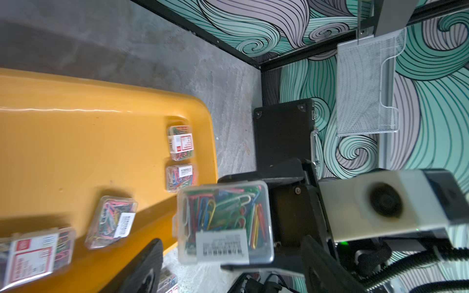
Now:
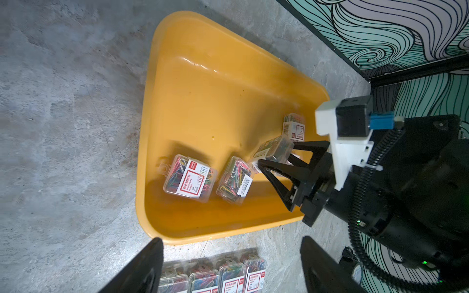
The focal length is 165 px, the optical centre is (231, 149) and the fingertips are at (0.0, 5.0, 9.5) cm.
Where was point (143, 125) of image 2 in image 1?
out of view
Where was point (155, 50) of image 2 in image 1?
out of view
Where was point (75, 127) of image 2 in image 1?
out of view
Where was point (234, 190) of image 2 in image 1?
[110, 235]
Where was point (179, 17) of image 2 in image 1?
out of view
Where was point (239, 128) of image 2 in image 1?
[103, 161]
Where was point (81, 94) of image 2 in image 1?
out of view
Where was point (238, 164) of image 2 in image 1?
[108, 206]
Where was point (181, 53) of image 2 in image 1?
out of view
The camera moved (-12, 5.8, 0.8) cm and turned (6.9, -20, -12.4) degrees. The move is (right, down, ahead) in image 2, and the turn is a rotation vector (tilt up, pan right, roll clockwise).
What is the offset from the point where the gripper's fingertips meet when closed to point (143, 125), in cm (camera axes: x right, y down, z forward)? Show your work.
In image 1: out of view, so can't triangulate
Depth by eye ≈ 16.0 cm
Right of the camera = (x - centre x) × depth / focal length = (143 - 231) × 16.0 / 165 = -8.5 cm
Down from the camera = (y - centre y) × depth / focal length = (125 - 149) × 16.0 / 165 = -2.3 cm
From the fingertips = (right, down, depth) - fingertips = (-8.5, -2.3, 16.0) - (0.0, 5.0, 9.5) = (-8.5, -7.3, 6.5) cm
Between the fingers? no
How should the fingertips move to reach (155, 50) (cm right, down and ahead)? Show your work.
In image 1: out of view, so can't triangulate
Depth by eye ≈ 16.3 cm
Right of the camera ≈ -7.5 cm
Down from the camera ≈ -9.3 cm
From the fingertips = (right, down, depth) - fingertips = (-7.5, -9.3, 16.3) - (0.0, 5.0, 9.5) = (-7.5, -14.3, 6.8) cm
Between the fingers? no
